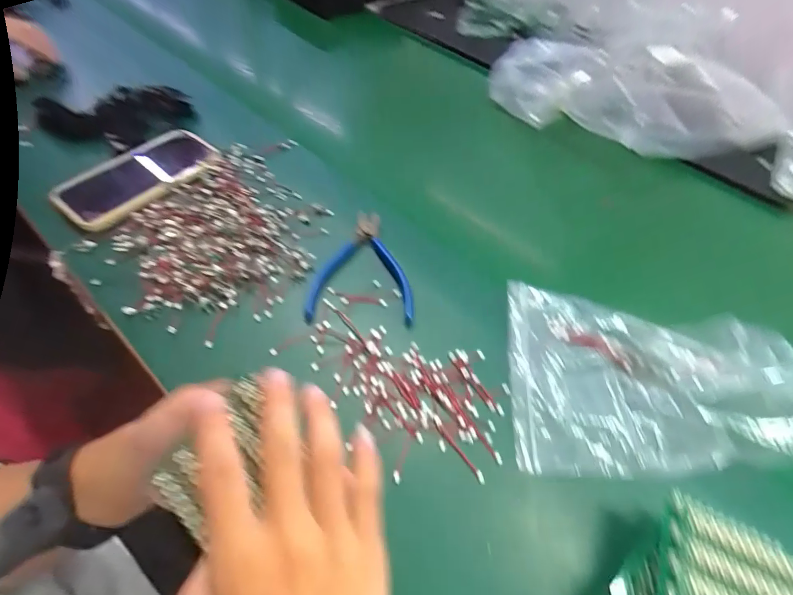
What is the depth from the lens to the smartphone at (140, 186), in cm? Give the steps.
Edges: (65, 217), (211, 145)
True size parallel to the image plane ≈ 18.9 cm
Size in pixels = sqrt((211 - 65)^2 + (217 - 145)^2) = 163 px
Focal length ≈ 420 px
Distance = focal length * true size / size in pixels = 420 * 18.9 / 163 = 48.7 cm
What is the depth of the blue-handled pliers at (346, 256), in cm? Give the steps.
Edges: (376, 214), (307, 324)
True size parallel to the image plane ≈ 13.2 cm
Size in pixels = sqrt((376 - 307)^2 + (324 - 214)^2) = 130 px
Distance = focal length * true size / size in pixels = 420 * 13.2 / 130 = 42.6 cm
